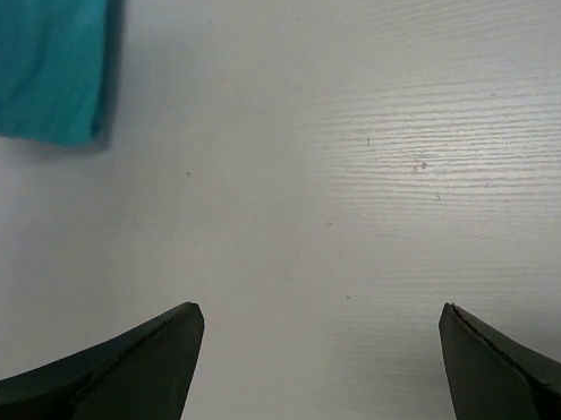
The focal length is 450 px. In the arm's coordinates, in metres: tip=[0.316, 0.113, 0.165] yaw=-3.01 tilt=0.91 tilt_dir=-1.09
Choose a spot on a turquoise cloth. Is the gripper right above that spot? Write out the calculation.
Turquoise cloth: at (40, 35)
Where the gripper would land: (421, 281)
Error right in the picture: about -0.314 m
Error up in the picture: about 0.195 m
Picture right, in the arm's axes = (cos(yaw), sin(yaw)) = (cos(-3.01), sin(-3.01)) = (-0.991, -0.131)
Picture up, in the arm's axes = (-sin(yaw), cos(yaw)) = (0.131, -0.991)
Move = error right * picture right + error up * picture up = -0.314 * (-0.991, -0.131) + 0.195 * (0.131, -0.991) = (0.337, -0.152) m
Target = tip + move = (0.316, 0.113) + (0.337, -0.152) = (0.653, -0.039) m
Length of the move = sqrt(0.337^2 + (-0.152)^2) = 0.370 m
Lined up (within 0.02 m)? 0.370 >= 0.02, so no
